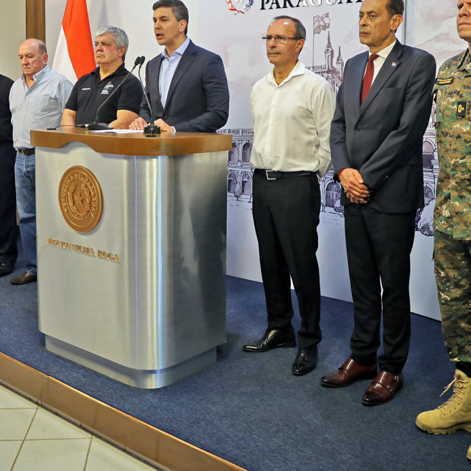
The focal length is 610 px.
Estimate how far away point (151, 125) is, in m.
2.574
